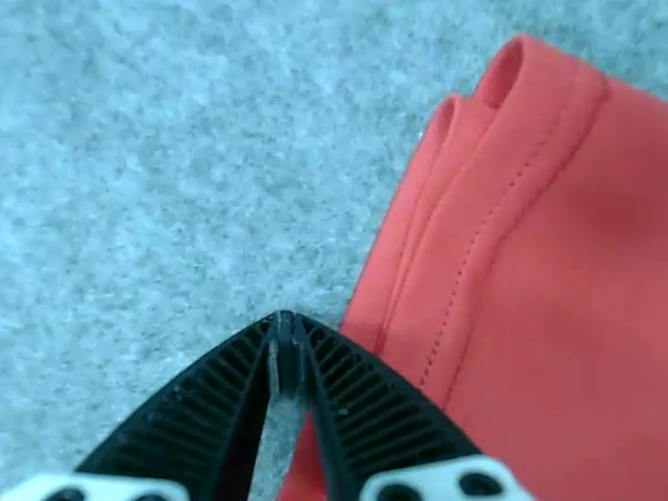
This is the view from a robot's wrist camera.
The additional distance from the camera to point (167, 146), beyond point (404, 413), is 2.0 cm.
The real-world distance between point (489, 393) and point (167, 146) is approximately 9.4 cm.
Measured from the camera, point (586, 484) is 12.7 cm away.
